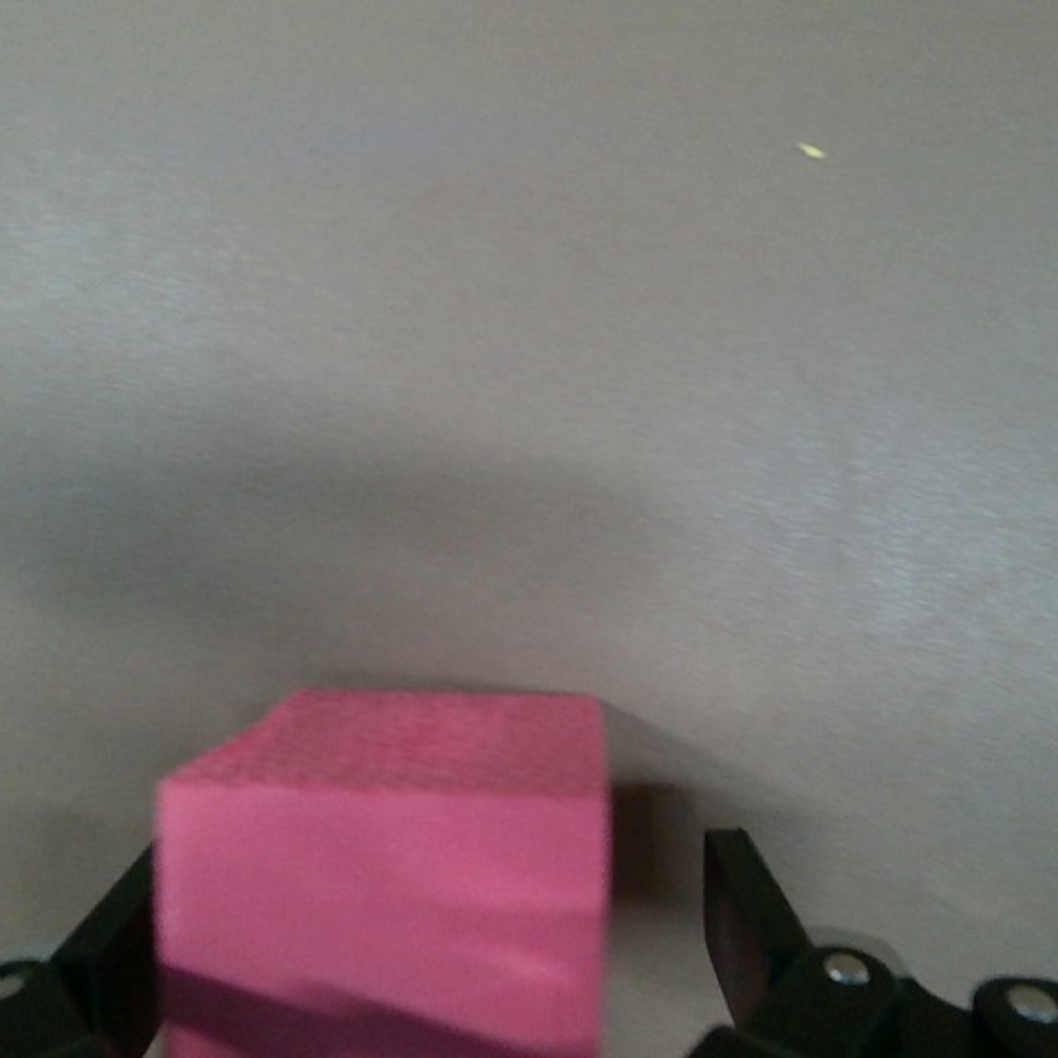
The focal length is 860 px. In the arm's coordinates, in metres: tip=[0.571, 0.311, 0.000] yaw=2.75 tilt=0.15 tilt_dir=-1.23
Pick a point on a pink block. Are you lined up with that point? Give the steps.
Pink block: at (382, 869)
Where the gripper would land: (455, 843)
Offset right in the image ≈ -0.001 m
Offset up in the image ≈ 0.017 m (as if seen from straight overhead; perspective puts the point's pixel below the landing spot)
Image right, in the arm's axes = (cos(yaw), sin(yaw)) = (cos(2.75), sin(2.75)) = (-0.924, 0.382)
Image up, in the arm's axes = (-sin(yaw), cos(yaw)) = (-0.382, -0.924)
Move = offset right × image right + offset up × image up = -0.001 × (-0.924, 0.382) + 0.017 × (-0.382, -0.924) = (-0.006, -0.016) m
Target = tip + move = (0.571, 0.311) + (-0.006, -0.016) = (0.565, 0.295) m
Length of the move = √((-0.006)² + (-0.016)²) = 0.017 m
Lined up (within 0.02 m)? 0.017 < 0.02, so yes
